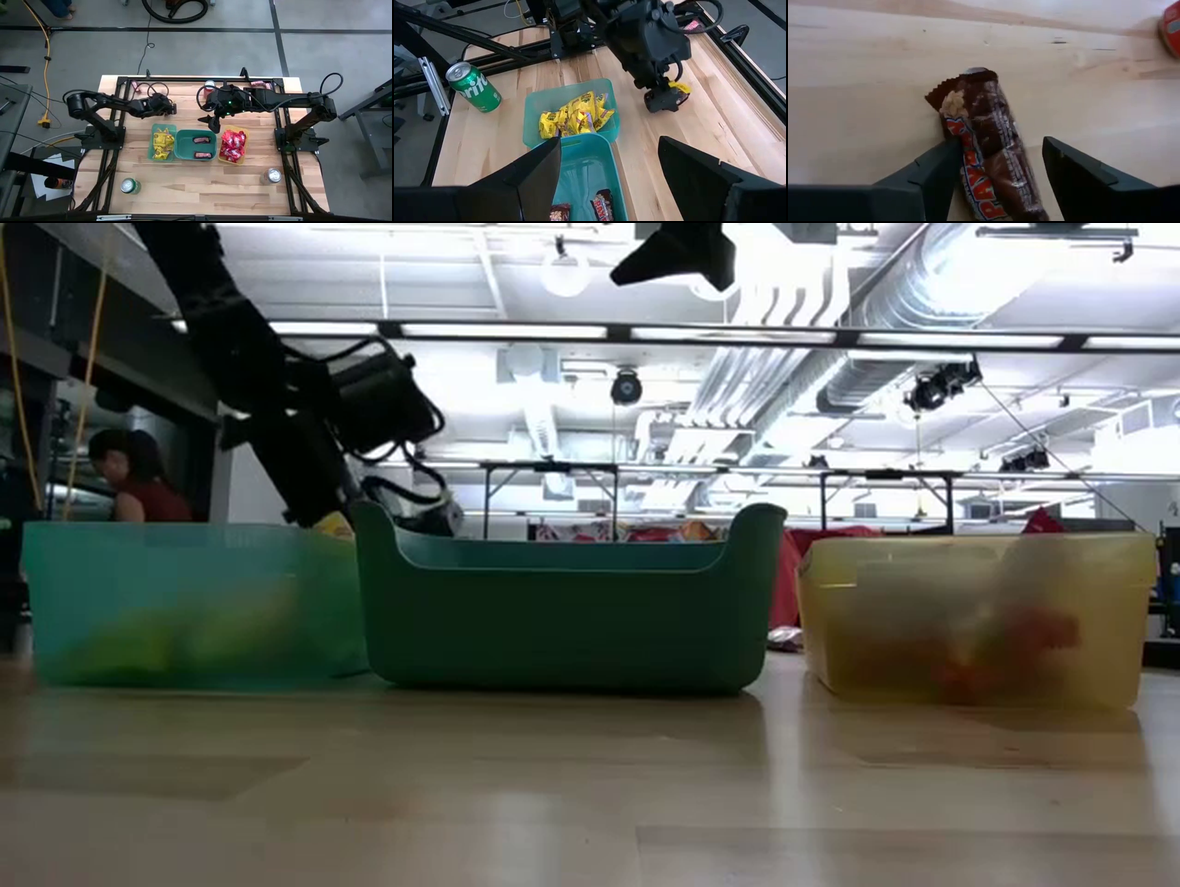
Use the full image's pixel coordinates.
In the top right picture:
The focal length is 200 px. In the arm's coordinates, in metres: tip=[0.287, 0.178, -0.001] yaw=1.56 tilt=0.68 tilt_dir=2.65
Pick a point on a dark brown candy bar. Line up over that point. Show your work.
Dark brown candy bar: pixel (993, 132)
Spot straight below the gripper: (1003, 146)
Offset right in the picture ≈ -0.012 m
Offset up in the picture ≈ 0.005 m
Picture right, in the arm's axes = (cos(yaw), sin(yaw)) = (cos(1.56), sin(1.56)) = (0.011, 1.000)
Picture up, in the arm's axes = (-sin(yaw), cos(yaw)) = (-1.000, 0.011)
Move = offset right × picture right + offset up × picture up = -0.012 × (0.011, 1.000) + 0.005 × (-1.000, 0.011) = (-0.005, -0.012) m
Goal = tip + move = (0.287, 0.178) + (-0.005, -0.012) = (0.282, 0.166) m
Distance to move = √((-0.005)² + (-0.012)²) = 0.013 m
Lined up to begin with (within 0.02 m)? 0.013 < 0.02, so yes
